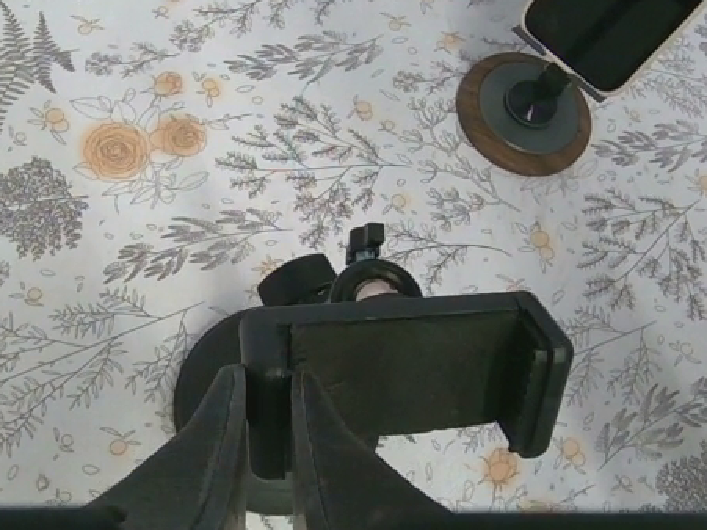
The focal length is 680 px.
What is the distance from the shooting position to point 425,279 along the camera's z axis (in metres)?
0.414

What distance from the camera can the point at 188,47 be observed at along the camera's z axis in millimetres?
435

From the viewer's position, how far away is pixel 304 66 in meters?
0.450

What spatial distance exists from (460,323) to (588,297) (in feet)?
0.993

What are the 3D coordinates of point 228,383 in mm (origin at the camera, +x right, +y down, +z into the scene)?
(-25, 23, 130)

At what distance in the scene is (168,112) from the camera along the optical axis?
414 millimetres

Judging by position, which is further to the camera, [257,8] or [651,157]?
[651,157]

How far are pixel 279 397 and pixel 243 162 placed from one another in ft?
0.988

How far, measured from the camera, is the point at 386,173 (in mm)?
435

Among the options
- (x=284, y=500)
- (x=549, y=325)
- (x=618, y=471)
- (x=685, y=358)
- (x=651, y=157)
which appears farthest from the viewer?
(x=651, y=157)

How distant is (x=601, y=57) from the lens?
1.295 ft

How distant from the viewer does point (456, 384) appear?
16.6 centimetres

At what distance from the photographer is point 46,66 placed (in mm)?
406

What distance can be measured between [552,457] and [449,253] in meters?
0.133

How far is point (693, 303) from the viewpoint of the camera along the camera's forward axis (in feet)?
1.487

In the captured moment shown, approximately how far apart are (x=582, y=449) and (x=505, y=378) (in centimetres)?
26.2

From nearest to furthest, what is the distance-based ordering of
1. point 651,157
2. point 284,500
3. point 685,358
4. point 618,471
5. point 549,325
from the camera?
point 549,325 < point 284,500 < point 618,471 < point 685,358 < point 651,157

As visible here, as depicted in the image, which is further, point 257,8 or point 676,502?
point 257,8

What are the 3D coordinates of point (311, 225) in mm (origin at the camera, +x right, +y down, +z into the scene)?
(-27, -24, 410)

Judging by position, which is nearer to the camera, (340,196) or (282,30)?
(340,196)

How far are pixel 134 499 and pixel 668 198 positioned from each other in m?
0.473

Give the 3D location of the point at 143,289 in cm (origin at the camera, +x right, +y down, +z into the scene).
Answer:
(-11.9, 1.4, 37.0)

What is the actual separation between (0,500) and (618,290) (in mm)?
379
